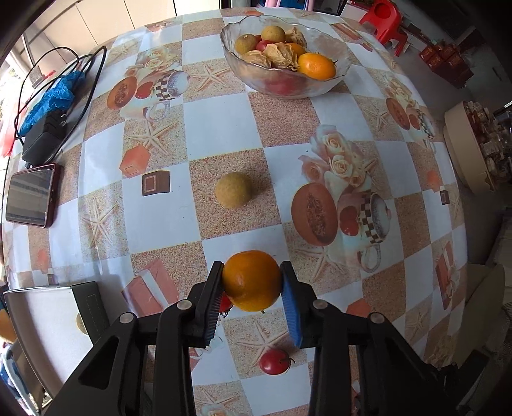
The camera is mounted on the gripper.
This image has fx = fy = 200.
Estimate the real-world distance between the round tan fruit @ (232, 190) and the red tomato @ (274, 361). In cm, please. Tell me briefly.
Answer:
Straight-line distance, the round tan fruit @ (232, 190) to the red tomato @ (274, 361): 12.7 cm.
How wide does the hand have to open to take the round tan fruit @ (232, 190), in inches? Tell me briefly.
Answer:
To fit around the round tan fruit @ (232, 190), the fingers should spread 1.0 in.
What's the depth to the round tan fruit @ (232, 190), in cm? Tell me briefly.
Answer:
The camera sees the round tan fruit @ (232, 190) at a depth of 12.6 cm.
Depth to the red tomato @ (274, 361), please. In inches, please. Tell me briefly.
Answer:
The estimated depth of the red tomato @ (274, 361) from the camera is 4.6 in.
